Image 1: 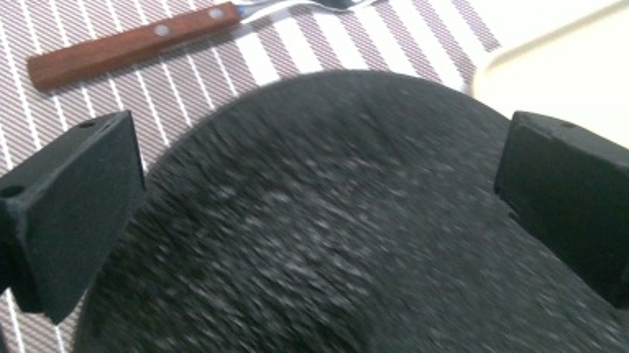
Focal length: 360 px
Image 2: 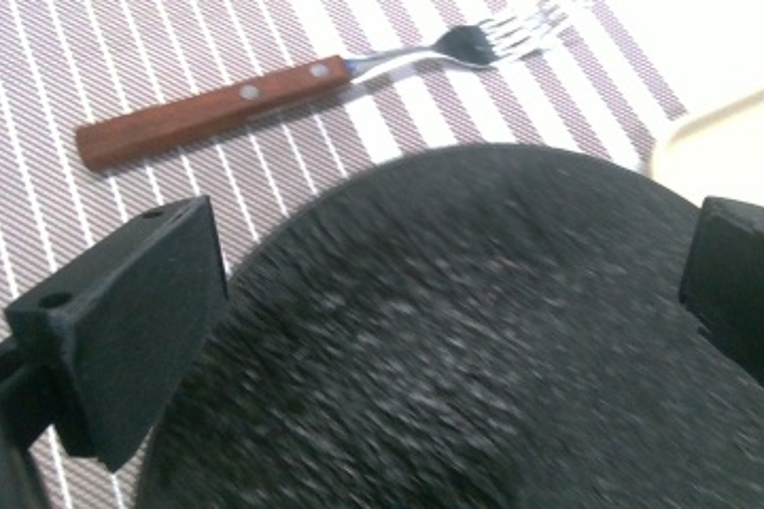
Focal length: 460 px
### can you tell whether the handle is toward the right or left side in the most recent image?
Left.

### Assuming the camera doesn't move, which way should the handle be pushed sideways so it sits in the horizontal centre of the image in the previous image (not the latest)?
Right.

